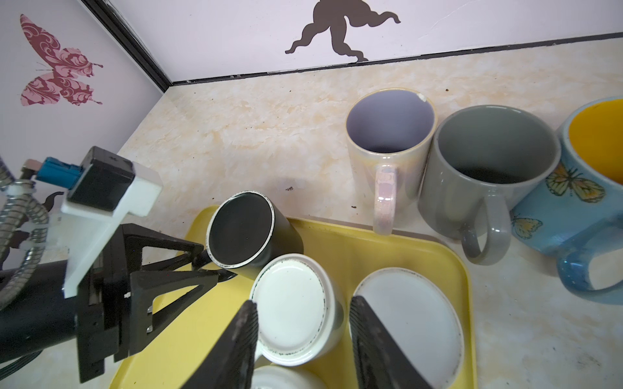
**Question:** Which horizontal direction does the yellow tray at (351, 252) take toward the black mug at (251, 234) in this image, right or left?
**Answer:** Left

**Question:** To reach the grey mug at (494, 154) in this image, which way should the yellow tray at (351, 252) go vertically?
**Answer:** Up

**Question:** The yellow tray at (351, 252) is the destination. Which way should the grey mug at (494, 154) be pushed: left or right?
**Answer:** Left

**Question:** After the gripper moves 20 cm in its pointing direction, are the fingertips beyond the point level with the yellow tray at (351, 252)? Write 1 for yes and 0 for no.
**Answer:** 1

